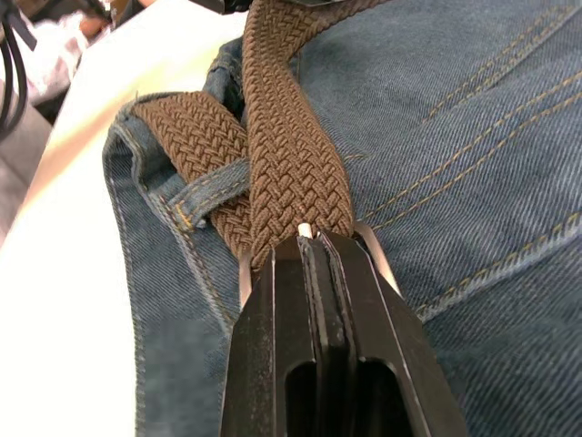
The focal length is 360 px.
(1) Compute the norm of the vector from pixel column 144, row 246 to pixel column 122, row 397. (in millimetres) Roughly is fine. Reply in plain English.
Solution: The estimated distance from pixel column 122, row 397 to pixel column 144, row 246 is 59 millimetres.
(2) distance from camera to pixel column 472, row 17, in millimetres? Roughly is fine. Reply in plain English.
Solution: The range from the camera to pixel column 472, row 17 is 161 millimetres.
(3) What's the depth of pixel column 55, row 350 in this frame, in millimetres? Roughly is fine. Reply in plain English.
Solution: Pixel column 55, row 350 sits 175 millimetres from the camera.
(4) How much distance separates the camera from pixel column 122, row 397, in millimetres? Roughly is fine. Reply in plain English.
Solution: In camera coordinates, pixel column 122, row 397 has a depth of 132 millimetres.
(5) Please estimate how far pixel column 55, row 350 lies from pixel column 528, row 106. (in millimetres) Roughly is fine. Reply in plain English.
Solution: Pixel column 528, row 106 lies at a distance from pixel column 55, row 350 of about 221 millimetres.
